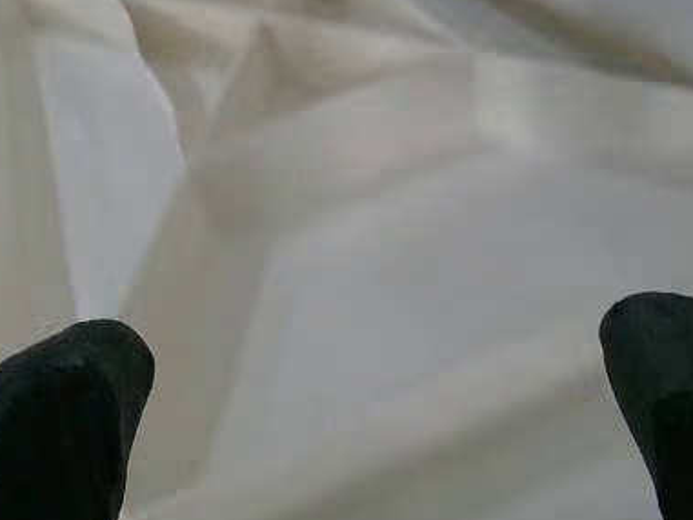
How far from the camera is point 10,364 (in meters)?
0.081

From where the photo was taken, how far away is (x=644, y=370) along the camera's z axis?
87mm

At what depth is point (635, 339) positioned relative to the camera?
0.091 m

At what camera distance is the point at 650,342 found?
87 mm

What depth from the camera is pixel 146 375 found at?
0.101 m

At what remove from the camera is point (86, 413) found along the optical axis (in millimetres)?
80
